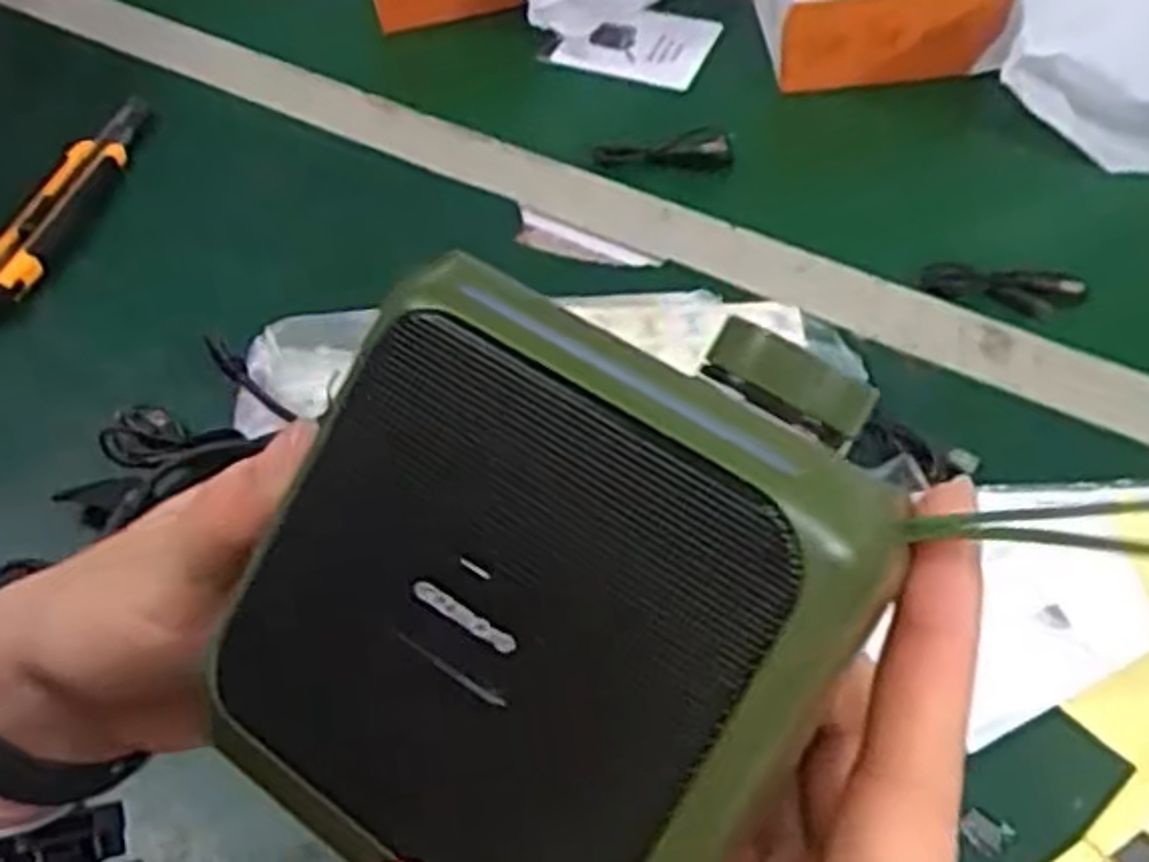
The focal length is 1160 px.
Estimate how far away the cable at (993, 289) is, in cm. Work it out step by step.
Edges: (916, 281), (1088, 295)
True span: about 8.6 cm
Span in the image = sqrt((1088 - 916)^2 + (295 - 281)^2) = 173 px
Depth = focal length * true span / span in the image = 1160 * 8.6 / 173 = 57.7 cm
